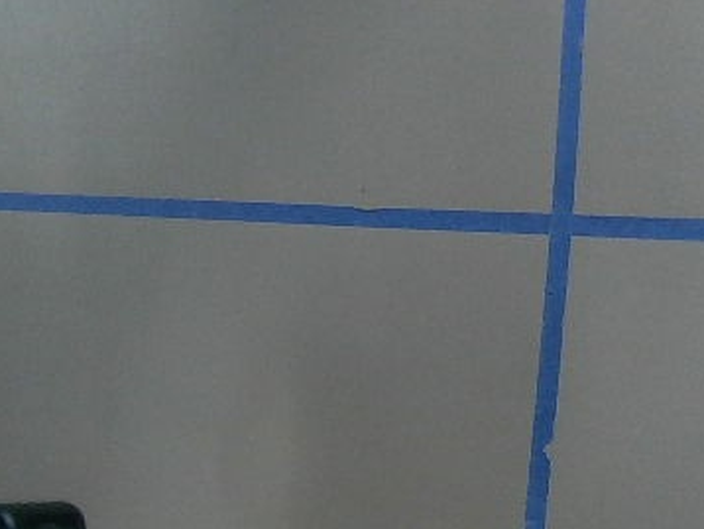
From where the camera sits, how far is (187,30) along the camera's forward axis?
1.633 feet

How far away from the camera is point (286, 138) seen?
469 millimetres

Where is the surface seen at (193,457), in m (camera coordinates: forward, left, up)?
(0.457, 0.080, -0.098)

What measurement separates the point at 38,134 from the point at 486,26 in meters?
0.253

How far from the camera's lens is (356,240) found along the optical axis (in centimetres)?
44.8

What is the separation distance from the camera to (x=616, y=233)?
1.340 ft

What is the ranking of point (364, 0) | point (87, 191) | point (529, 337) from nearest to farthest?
point (529, 337) < point (364, 0) < point (87, 191)

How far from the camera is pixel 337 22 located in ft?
1.544

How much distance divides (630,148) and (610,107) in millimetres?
22

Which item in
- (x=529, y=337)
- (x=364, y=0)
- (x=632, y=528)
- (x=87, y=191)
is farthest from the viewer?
(x=87, y=191)

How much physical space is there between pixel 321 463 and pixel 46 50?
27.9cm

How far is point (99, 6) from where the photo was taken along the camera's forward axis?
1.701ft

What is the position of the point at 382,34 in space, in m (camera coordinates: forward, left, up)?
(0.462, -0.016, 0.114)

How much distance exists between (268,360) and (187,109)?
141 mm

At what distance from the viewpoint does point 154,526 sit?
45.8 centimetres

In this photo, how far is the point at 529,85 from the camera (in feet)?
1.421

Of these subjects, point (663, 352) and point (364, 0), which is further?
point (364, 0)

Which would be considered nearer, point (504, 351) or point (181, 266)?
point (504, 351)

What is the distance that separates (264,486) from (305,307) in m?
0.091

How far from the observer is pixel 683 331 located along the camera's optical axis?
15.44 inches

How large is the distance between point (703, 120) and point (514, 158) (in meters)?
0.086

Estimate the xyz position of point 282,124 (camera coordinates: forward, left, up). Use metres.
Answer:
(0.472, 0.035, 0.070)

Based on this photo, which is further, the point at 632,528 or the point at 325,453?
the point at 325,453
